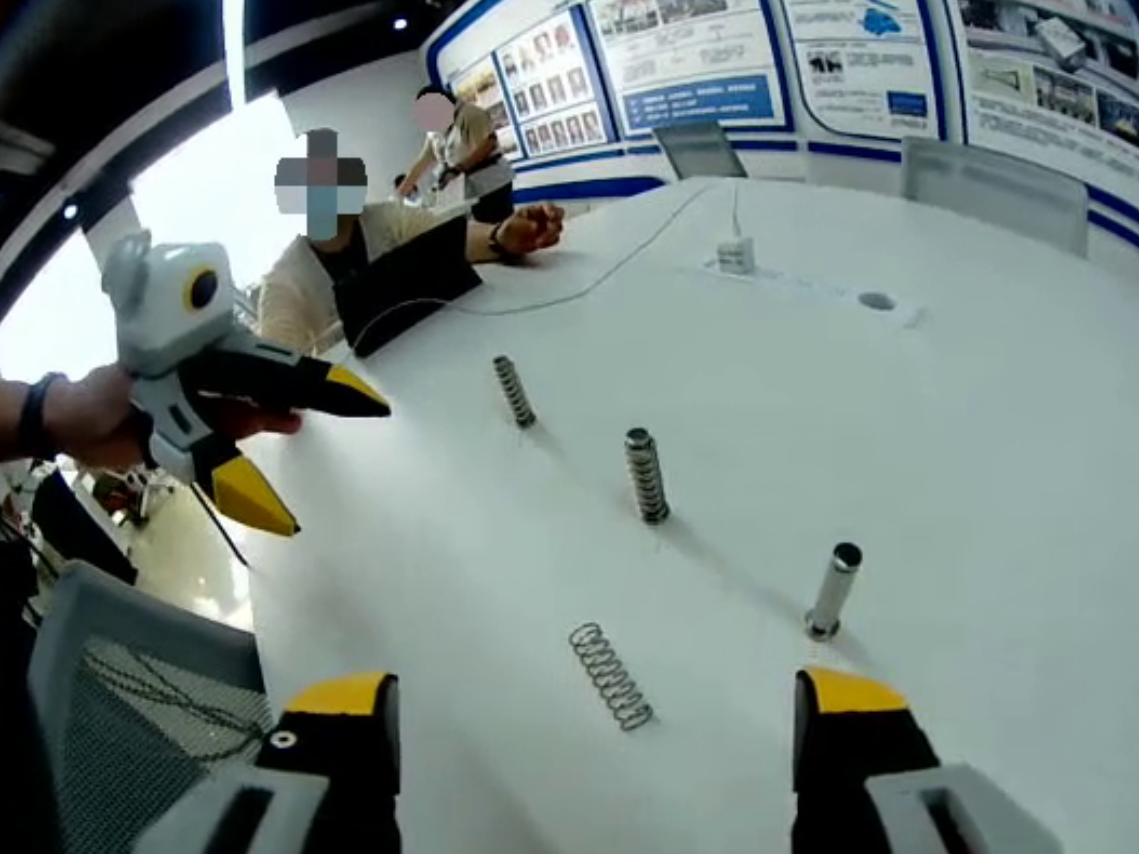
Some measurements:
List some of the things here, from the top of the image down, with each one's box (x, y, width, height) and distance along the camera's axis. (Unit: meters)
- gray mesh chair: [653, 121, 95, 58], 1.627 m
- black laptop: [333, 216, 149, 141], 0.583 m
- white power adapter: [718, 238, 36, 37], 0.444 m
- metal cylindrical pin: [493, 355, 43, 73], 0.308 m
- metal cylindrical pin: [625, 428, 45, 97], 0.215 m
- metal cylindrical pin: [804, 543, 58, 97], 0.167 m
- metal coil spring: [568, 623, 85, 108], 0.173 m

